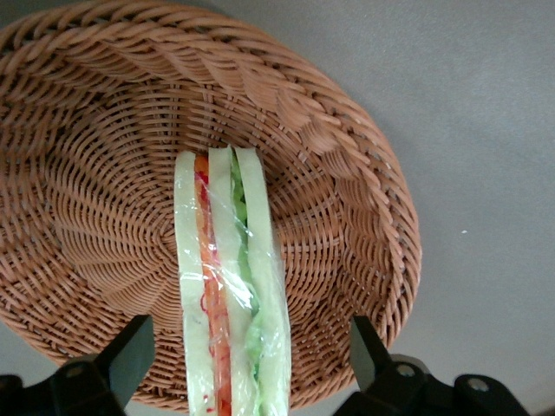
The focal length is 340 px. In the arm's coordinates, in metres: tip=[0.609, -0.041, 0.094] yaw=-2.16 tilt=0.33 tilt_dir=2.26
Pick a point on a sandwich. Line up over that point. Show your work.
Sandwich: pixel (236, 318)
Spot straight below the gripper: (254, 320)
Offset right in the picture ~ -0.009 m
Offset up in the picture ~ 0.001 m
Picture right, in the arm's axes = (cos(yaw), sin(yaw)) = (cos(-2.16), sin(-2.16)) = (-0.556, -0.831)
Picture up, in the arm's axes = (-sin(yaw), cos(yaw)) = (0.831, -0.556)
Move = offset right * picture right + offset up * picture up = -0.009 * (-0.556, -0.831) + 0.001 * (0.831, -0.556) = (0.006, 0.007) m
Goal = tip + move = (0.609, -0.041) + (0.006, 0.007) = (0.615, -0.034) m
Length of the move = sqrt(0.006**2 + 0.007**2) = 0.009 m
Already lined up (within 0.02 m)? 0.009 < 0.02, so yes
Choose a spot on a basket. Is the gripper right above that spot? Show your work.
Basket: pixel (114, 87)
Spot straight below the gripper: (254, 320)
Offset right in the picture ~ -0.091 m
Offset up in the picture ~ 0.097 m
Picture right, in the arm's axes = (cos(yaw), sin(yaw)) = (cos(-2.16), sin(-2.16)) = (-0.556, -0.831)
Picture up, in the arm's axes = (-sin(yaw), cos(yaw)) = (0.831, -0.556)
Move = offset right * picture right + offset up * picture up = -0.091 * (-0.556, -0.831) + 0.097 * (0.831, -0.556) = (0.131, 0.022) m
Goal = tip + move = (0.609, -0.041) + (0.131, 0.022) = (0.740, -0.019) m
Length of the move = sqrt(0.131**2 + 0.022**2) = 0.133 m
Lined up (within 0.02 m)? 0.133 >= 0.02, so no
